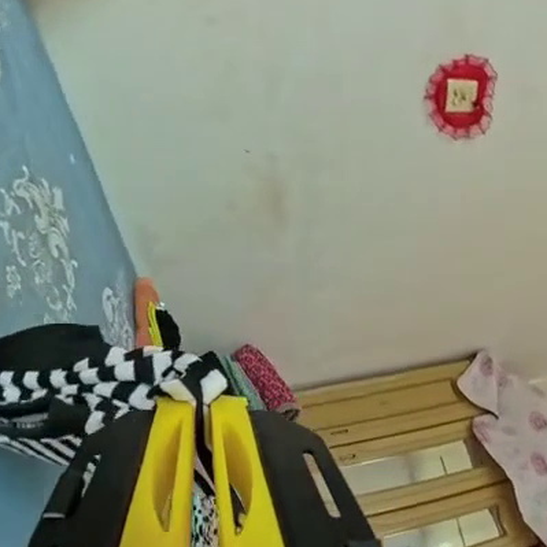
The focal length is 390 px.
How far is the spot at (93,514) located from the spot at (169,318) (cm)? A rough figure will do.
roughly 120 cm
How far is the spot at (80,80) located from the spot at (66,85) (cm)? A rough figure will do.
roughly 4 cm
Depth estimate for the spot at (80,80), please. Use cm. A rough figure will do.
About 95 cm from the camera.
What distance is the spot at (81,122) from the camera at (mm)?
1017 mm.
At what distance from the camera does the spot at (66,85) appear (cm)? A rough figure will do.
Looks like 94 cm.
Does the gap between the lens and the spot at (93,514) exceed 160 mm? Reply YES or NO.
NO.
